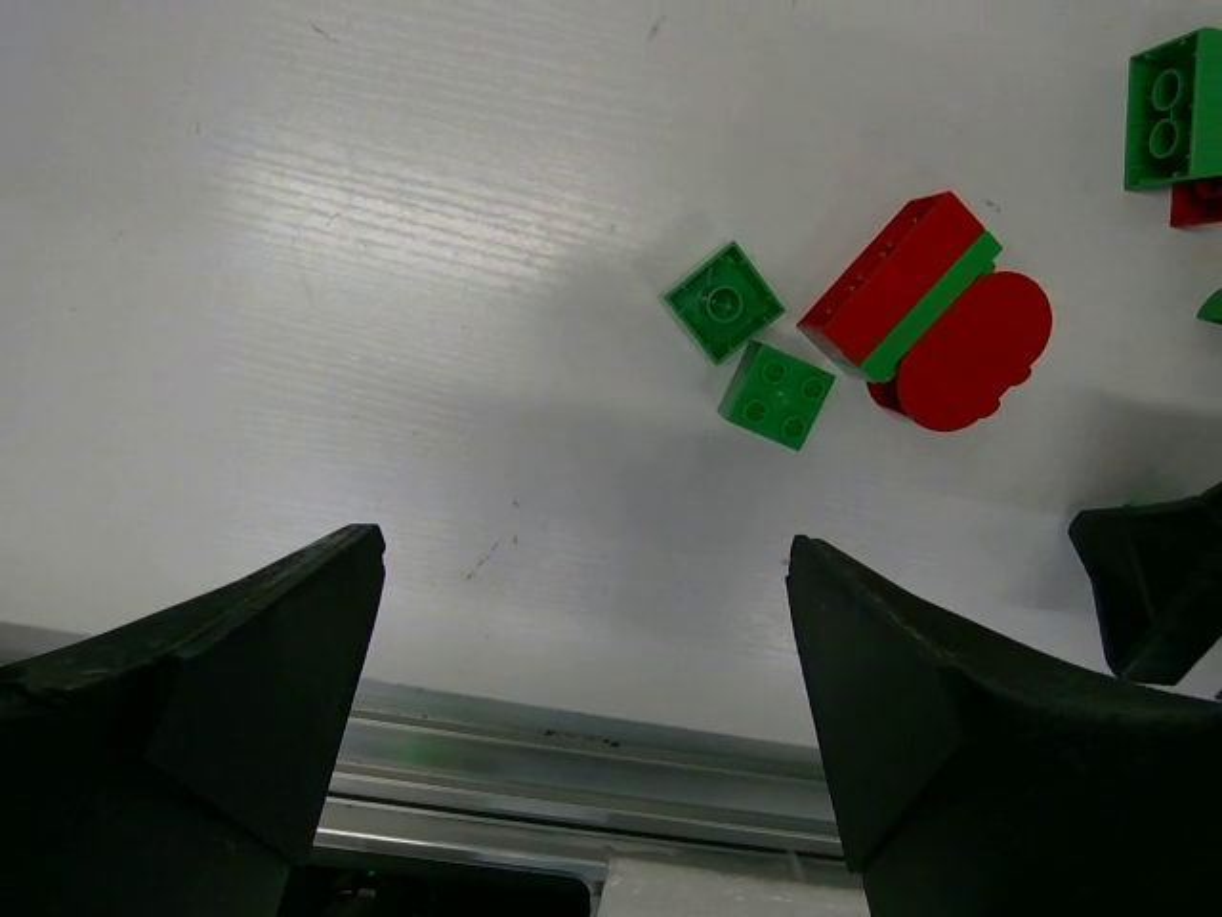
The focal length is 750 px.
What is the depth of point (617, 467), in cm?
30.2
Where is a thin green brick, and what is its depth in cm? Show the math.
Location: (881, 367)
Edges: (869, 378), (997, 241)
Size in the image = √((997 − 869)² + (378 − 241)²) = 187 px
Actual size ≈ 6.3 cm
Distance from the camera = focal length × actual size / size in the image = 750 × 6.3 / 187 = 25.3 cm
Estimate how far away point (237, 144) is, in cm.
26.8
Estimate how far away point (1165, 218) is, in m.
0.290
